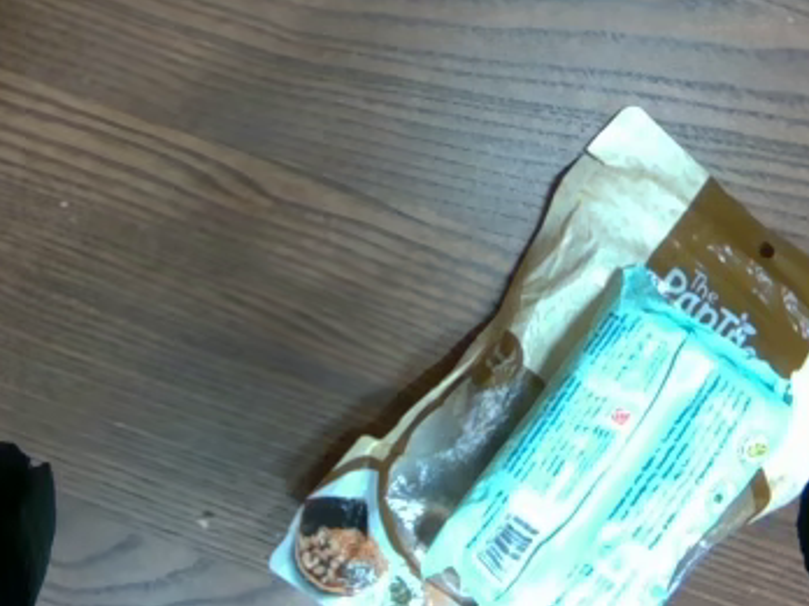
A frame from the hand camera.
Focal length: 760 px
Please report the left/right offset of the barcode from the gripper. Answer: Right: 37 millimetres
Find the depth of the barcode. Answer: About 255 millimetres
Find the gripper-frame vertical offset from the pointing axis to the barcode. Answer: Down: 139 millimetres
